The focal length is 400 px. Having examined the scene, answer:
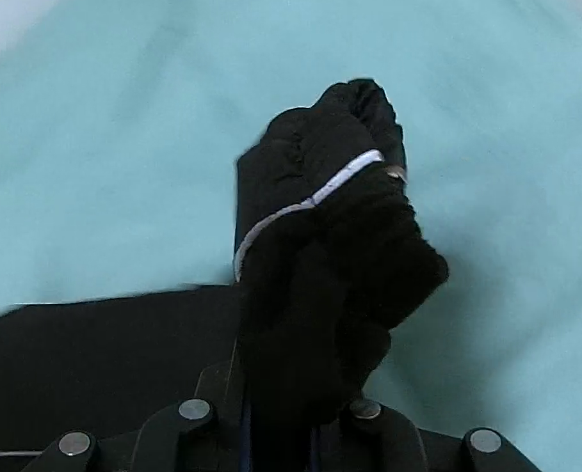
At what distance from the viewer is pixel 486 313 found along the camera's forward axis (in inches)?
8.76

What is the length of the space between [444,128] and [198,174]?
0.686 ft

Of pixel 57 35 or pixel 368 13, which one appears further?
pixel 57 35

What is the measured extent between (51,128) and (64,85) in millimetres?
73

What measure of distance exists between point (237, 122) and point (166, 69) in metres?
0.170

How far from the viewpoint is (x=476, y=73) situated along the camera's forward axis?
27.6cm

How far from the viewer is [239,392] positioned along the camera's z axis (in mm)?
84

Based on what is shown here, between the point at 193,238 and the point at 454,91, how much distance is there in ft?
0.799

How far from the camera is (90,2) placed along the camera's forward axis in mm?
519

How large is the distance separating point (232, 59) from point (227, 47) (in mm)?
23

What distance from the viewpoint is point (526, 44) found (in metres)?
0.279

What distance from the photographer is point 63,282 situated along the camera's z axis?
13.91 inches

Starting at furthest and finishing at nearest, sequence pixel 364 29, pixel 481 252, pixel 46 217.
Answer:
pixel 46 217 → pixel 364 29 → pixel 481 252

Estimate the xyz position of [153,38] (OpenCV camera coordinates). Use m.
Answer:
(-0.181, -0.264, 0.451)

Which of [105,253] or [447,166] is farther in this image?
[105,253]

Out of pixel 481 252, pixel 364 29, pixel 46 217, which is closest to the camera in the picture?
pixel 481 252

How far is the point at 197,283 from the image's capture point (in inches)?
12.10

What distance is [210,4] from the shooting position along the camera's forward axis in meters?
0.408

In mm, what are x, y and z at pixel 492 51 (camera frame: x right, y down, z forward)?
(176, -160, 282)

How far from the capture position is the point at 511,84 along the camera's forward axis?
0.269m

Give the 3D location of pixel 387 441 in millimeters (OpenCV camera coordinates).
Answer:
(19, 40, 67)

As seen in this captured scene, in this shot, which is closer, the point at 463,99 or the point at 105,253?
the point at 463,99

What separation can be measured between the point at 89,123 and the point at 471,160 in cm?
42.7
